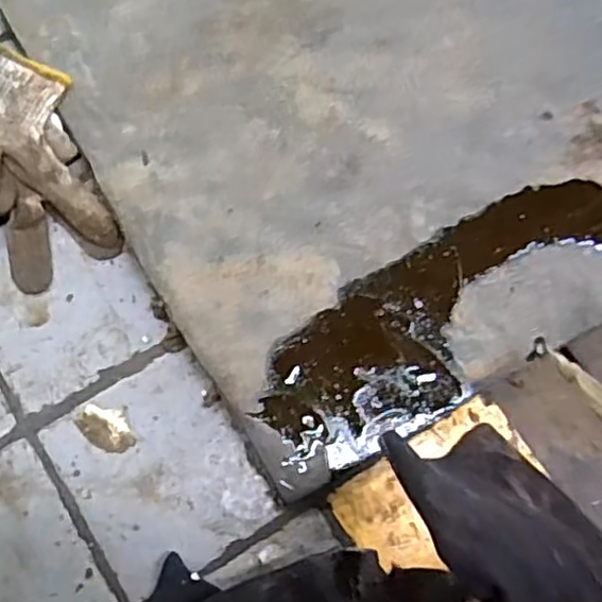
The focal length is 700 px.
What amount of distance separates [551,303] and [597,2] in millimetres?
295

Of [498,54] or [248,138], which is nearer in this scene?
[248,138]

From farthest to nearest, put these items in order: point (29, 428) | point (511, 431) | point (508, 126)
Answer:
1. point (508, 126)
2. point (511, 431)
3. point (29, 428)

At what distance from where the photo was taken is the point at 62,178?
0.533 metres

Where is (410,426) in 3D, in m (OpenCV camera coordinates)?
(0.077, 0.091, 0.521)

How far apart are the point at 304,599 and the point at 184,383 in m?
0.174

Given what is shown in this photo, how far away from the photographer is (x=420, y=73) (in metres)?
0.630

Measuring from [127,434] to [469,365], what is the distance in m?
0.259

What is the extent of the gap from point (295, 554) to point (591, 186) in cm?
38.5

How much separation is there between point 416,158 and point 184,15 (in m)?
0.233

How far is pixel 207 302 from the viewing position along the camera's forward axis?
1.705 feet

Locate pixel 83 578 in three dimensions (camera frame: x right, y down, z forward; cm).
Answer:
(-15.3, 19.5, 47.1)

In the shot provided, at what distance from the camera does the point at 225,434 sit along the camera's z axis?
51.3cm

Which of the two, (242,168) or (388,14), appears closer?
(242,168)

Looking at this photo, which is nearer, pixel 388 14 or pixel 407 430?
pixel 407 430

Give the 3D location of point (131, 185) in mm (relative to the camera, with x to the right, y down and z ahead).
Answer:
(-132, -89, 536)

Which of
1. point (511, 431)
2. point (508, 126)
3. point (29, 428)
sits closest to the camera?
point (29, 428)

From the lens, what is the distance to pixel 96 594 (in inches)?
18.44

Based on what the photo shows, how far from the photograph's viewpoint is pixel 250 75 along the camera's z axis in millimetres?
597

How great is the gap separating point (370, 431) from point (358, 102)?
0.277 meters

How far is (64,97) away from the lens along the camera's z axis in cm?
55.2

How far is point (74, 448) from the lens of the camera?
0.497 m

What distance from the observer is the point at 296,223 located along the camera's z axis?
560 millimetres
